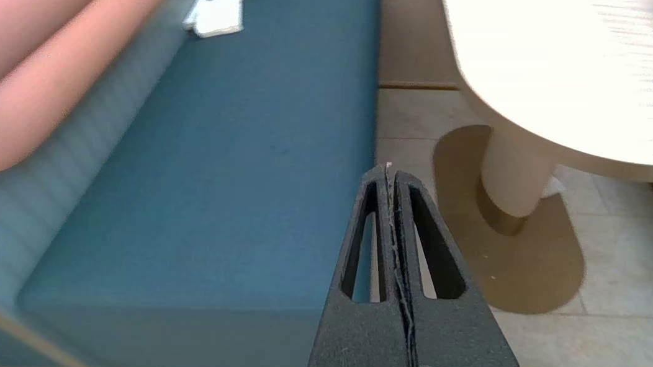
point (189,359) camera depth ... 768 mm
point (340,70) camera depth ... 952 mm
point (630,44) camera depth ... 444 mm
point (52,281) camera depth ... 638 mm
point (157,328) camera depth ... 659 mm
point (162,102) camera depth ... 931 mm
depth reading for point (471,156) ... 1275 mm
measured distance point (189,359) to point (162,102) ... 553 mm
